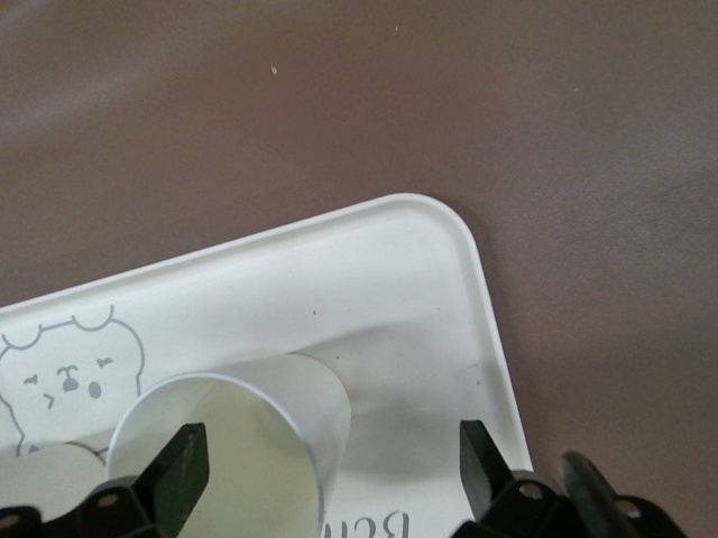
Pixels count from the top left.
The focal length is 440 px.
So how far away from us is the tray at (394, 269) in this picture? Roughly is fine. 208 mm
When you look at this photo, can you tell me which of the two, the surface at (218, 104) or the surface at (654, 491), is positioned farther away from the camera that took it? the surface at (218, 104)
Say how far the cup at (242, 443) is from the tray at (394, 269). Roughly is fine. 109 mm
Could you check if the cup at (242, 443) is closer to the camera than 300 mm? yes
From the camera, how far is the surface at (347, 90)? Roughly is fine. 216 mm
500 mm — is the surface at (112, 156) closer than that to the camera? yes
Distance of the surface at (579, 142) from the lens? Roughly is fine. 194 mm
need distance the surface at (112, 156) to the surface at (295, 133)
Roughly is fine. 109 mm
